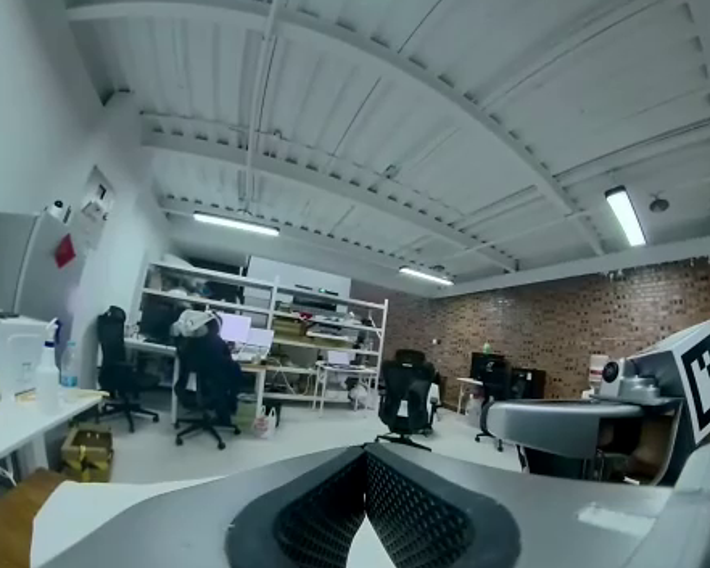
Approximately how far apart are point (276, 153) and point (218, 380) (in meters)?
2.233

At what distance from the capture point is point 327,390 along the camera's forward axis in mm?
3585

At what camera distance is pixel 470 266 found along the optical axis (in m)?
4.370

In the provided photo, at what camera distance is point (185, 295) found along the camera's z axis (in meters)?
3.002

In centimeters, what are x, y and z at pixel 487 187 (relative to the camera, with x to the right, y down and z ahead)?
(136.9, -104.5, 233.0)

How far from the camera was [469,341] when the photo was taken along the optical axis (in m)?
4.309

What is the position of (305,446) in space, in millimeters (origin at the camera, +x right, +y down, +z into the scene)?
(-499, 1586, 2033)

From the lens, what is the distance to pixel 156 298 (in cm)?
296.9

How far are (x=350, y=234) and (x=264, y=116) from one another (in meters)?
2.289

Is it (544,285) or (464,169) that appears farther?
(544,285)

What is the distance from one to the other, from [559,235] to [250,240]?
4.665m

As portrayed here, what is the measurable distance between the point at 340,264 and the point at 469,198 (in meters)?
2.618

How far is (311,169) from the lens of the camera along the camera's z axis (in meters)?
2.517

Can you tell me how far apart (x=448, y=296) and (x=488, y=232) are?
2.238 meters

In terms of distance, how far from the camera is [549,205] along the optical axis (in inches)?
89.59

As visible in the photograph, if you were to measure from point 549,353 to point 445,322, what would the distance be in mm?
2301

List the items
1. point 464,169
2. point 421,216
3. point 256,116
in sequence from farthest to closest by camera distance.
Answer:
point 421,216 > point 464,169 > point 256,116

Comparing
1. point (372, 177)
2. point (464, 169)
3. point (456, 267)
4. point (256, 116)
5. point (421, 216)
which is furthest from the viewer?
point (456, 267)

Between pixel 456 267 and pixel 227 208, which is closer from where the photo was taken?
pixel 227 208

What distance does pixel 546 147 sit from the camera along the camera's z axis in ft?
5.316

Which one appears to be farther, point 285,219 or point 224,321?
point 285,219

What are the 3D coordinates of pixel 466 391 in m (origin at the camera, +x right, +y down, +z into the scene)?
(2.029, 1.917, 3.884)

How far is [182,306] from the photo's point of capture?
320.6 centimetres
